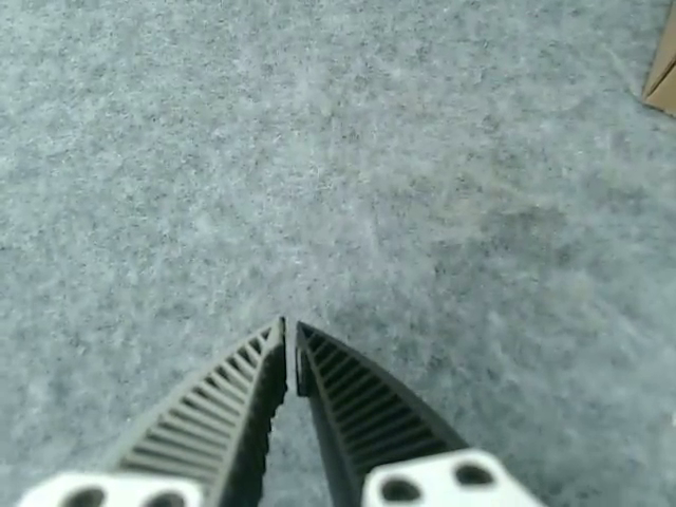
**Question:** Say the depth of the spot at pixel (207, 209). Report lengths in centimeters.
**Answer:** 17.1cm

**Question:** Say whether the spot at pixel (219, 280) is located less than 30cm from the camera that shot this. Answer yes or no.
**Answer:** yes

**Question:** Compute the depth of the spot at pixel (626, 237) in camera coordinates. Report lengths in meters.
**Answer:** 0.157m

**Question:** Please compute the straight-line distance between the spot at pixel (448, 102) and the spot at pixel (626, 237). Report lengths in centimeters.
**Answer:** 7.6cm

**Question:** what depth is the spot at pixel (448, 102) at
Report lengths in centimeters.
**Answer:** 17.6cm

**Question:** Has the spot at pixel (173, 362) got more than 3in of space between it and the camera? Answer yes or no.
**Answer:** yes

